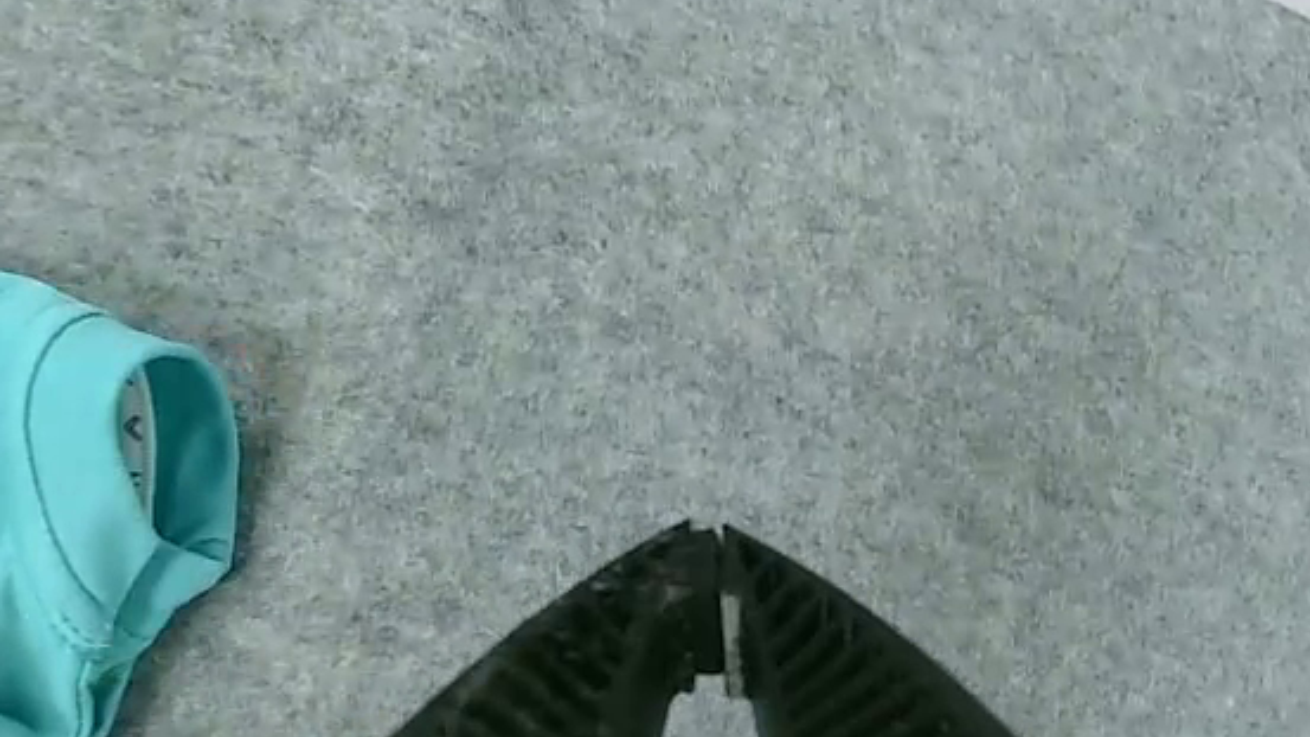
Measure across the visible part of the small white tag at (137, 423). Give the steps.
True span: about 2.7 cm
Edge pixels: (137, 373), (137, 498)
Apparent span = 498 - 373 = 125 px
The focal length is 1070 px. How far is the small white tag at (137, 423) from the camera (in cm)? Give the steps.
Depth = focal length * true span / apparent span = 1070 * 2.7 / 125 = 23.1 cm
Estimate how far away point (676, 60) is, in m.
0.305
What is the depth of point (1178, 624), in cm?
34.6
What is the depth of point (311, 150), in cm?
26.8
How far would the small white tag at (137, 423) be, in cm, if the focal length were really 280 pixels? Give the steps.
Depth = focal length * true span / apparent span = 280 * 2.7 / 125 = 6.0 cm
